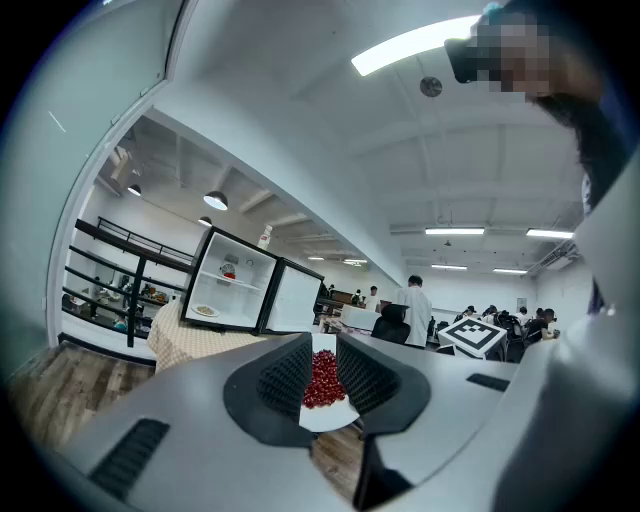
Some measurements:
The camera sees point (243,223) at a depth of 540.2 cm.
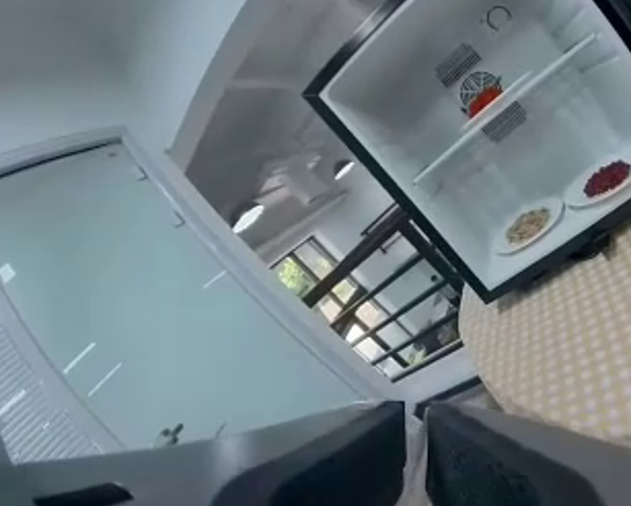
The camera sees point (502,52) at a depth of 45.8 cm.
